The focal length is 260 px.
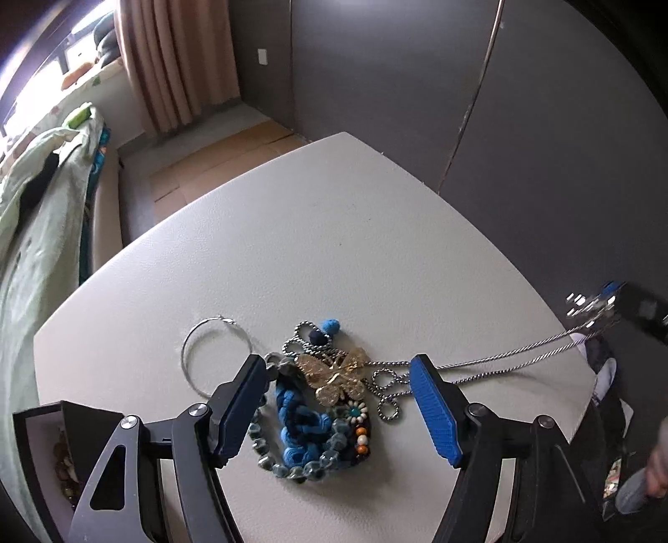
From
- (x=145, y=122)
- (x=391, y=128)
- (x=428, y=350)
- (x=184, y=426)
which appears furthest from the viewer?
(x=145, y=122)

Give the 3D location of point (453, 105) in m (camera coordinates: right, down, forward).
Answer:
(0.250, -0.396, 0.403)

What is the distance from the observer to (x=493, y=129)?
36.6cm

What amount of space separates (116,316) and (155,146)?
1493 millimetres

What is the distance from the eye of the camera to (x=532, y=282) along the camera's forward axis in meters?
0.479

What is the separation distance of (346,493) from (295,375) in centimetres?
7.5

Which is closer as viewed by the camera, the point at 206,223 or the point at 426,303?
the point at 426,303

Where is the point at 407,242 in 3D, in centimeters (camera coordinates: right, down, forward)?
(5.2, -3.5, 18.2)

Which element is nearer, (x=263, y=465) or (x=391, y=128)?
(x=263, y=465)

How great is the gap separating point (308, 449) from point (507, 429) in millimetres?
91

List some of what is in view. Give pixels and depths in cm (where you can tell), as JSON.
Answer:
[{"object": "box", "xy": [46, 451]}, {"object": "chain", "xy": [510, 353]}, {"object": "bed", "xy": [37, 217]}, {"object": "hoop", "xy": [215, 355]}, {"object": "table", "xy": [317, 233], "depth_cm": 18.4}]

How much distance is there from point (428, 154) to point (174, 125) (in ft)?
4.413

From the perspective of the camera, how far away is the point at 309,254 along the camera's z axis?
0.176 meters

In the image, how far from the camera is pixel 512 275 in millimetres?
170

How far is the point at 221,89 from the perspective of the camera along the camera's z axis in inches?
40.56

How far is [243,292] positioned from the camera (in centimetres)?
16.3

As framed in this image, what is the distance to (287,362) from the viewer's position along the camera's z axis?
0.427 feet

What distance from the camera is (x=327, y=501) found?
0.350ft
